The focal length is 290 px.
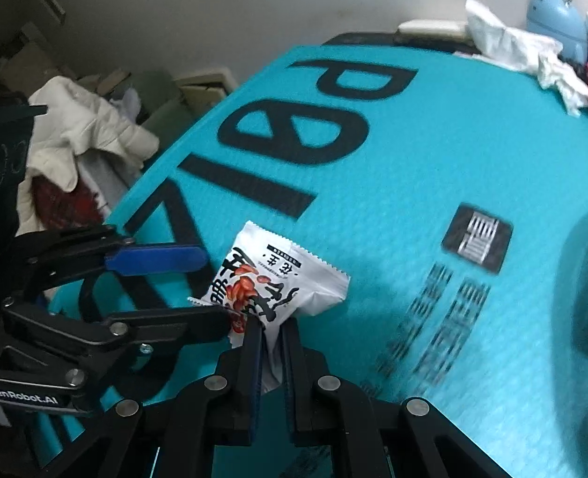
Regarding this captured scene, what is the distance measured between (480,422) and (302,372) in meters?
0.092

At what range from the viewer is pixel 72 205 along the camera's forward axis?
565 millimetres

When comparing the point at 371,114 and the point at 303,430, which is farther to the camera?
the point at 371,114

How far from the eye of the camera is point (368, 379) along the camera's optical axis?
12.1 cm

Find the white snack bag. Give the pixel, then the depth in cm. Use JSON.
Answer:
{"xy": [278, 283], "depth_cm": 12.6}

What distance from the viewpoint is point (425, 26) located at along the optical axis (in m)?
0.277

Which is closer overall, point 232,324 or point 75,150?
point 232,324

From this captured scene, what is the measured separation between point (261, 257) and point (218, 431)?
8.7 cm

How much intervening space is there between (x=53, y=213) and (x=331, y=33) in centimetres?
79.2

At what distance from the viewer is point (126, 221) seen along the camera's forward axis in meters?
0.265

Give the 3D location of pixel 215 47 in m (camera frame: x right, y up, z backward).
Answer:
(-0.211, 0.547, -0.665)

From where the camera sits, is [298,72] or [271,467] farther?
[298,72]

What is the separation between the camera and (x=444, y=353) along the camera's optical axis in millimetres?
116

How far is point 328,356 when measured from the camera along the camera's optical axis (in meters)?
0.134

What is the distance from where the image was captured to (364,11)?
35.6 centimetres

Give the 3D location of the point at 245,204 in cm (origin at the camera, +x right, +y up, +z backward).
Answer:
(-3.7, 2.6, -21.6)

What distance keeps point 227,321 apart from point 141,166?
2.338 ft

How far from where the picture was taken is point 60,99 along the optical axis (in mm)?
427
